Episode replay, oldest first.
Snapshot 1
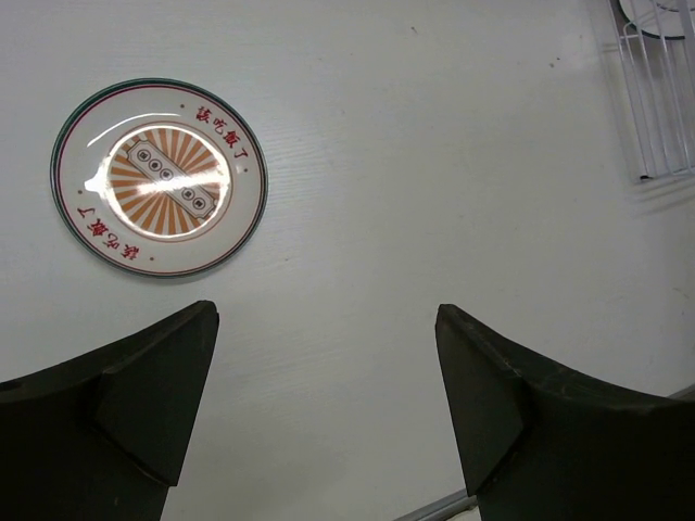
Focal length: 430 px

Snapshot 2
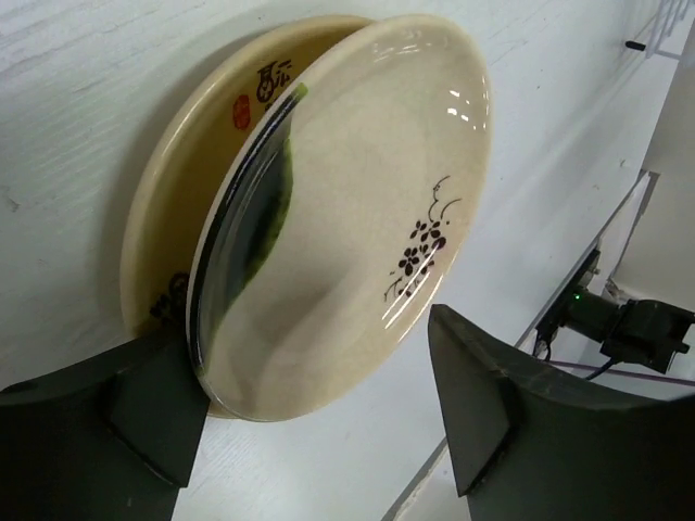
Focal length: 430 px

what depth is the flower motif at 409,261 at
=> 20.5 cm
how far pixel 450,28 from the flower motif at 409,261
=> 10.1 cm
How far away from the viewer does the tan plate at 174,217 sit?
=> 11.4 cm
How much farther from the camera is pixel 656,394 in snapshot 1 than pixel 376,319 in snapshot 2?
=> 38.8 cm
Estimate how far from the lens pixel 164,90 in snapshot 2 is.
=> 11.1 cm
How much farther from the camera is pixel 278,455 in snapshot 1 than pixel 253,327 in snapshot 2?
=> 26.4 cm
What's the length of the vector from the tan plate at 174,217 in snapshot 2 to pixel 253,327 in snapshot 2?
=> 5.1 cm
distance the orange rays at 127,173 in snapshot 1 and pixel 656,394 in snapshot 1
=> 71.7 cm
